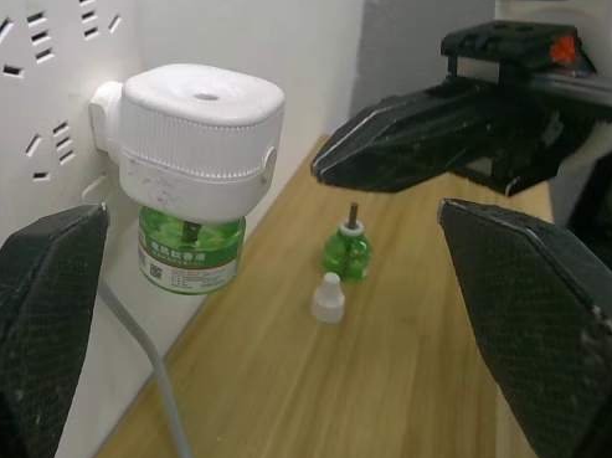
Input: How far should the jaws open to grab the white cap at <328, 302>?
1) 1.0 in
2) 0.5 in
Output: 1
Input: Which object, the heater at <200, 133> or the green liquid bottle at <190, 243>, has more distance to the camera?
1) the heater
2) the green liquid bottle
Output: 2
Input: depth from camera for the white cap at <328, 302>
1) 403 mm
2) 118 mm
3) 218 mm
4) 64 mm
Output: 1
